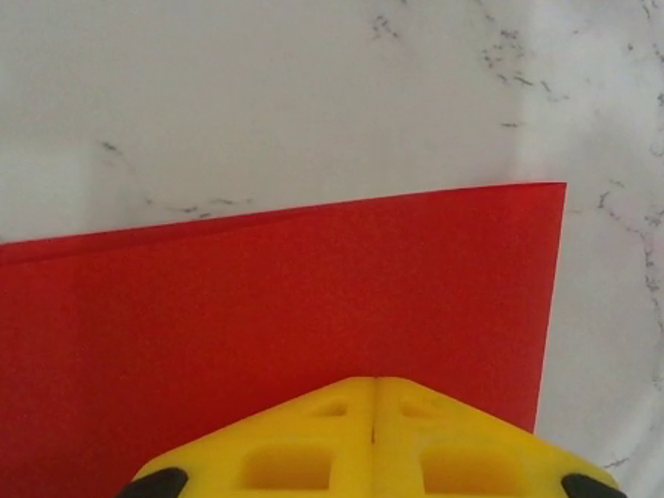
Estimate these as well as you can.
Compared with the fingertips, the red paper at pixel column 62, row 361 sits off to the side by 0.035 metres to the left.
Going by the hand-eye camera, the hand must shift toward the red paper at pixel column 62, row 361 up.
